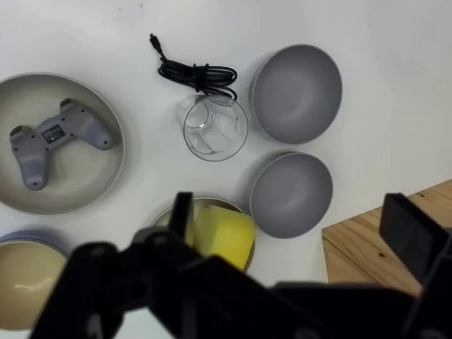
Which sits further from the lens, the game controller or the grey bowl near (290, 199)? grey bowl
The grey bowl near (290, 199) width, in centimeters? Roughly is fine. 16
